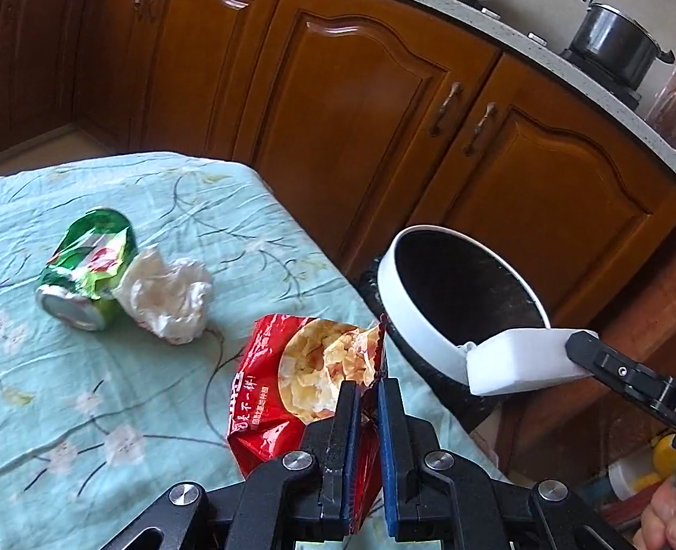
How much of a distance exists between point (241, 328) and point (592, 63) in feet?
2.846

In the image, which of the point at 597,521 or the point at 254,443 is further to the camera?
the point at 254,443

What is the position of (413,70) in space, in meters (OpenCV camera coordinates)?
(0.130, -0.373, 0.588)

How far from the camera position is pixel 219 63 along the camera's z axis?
750mm

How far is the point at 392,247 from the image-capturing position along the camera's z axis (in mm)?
347

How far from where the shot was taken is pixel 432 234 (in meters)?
0.414

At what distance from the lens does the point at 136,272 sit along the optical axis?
0.209 metres

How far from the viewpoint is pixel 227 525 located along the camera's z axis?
6.1cm

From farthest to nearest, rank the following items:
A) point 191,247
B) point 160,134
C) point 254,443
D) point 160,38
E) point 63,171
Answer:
point 160,134 > point 160,38 > point 63,171 > point 191,247 > point 254,443

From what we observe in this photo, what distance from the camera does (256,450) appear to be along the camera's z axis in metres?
0.115

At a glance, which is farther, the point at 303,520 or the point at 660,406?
the point at 660,406

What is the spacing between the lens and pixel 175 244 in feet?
0.987

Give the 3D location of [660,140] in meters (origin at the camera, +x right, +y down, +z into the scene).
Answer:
(0.523, -0.235, 0.404)

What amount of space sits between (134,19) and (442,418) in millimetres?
1234

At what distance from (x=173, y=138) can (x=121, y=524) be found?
1011 millimetres

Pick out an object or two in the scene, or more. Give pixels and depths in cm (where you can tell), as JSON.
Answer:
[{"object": "teal floral cloth", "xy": [24, 382]}, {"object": "pot", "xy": [615, 44], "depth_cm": 52.2}, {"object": "crumpled tissue", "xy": [167, 295], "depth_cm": 21.7}, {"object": "crushed green can", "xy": [87, 269], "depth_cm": 21.0}, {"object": "red snack bag", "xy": [293, 382], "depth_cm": 12.8}, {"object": "bin", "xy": [412, 309], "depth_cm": 29.8}]

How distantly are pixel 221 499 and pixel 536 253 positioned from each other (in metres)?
0.723

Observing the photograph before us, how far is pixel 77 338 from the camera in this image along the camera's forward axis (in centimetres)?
20.7
